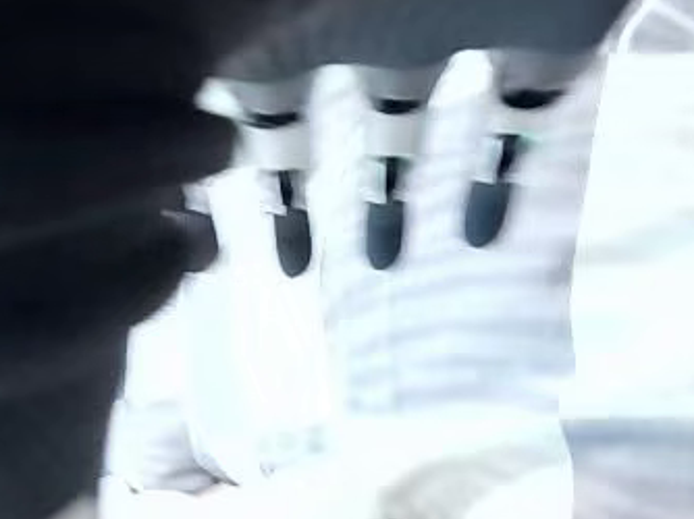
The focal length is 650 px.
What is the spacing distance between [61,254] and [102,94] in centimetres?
1.4

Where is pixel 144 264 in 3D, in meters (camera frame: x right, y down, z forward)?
(-0.019, 0.001, 0.061)

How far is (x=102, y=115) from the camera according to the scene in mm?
54

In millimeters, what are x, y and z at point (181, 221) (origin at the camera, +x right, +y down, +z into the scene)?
(-16, -4, 65)

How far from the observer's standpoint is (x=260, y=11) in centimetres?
6.6

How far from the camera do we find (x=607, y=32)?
104mm

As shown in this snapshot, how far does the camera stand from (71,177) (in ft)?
0.174

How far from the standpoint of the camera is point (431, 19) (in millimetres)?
88

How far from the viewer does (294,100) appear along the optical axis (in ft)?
0.404

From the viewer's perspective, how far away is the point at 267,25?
0.228 ft

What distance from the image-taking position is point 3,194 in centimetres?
5.0

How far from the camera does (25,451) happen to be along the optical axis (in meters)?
0.058

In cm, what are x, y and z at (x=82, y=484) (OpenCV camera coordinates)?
(-2.8, 2.3, 6.5)
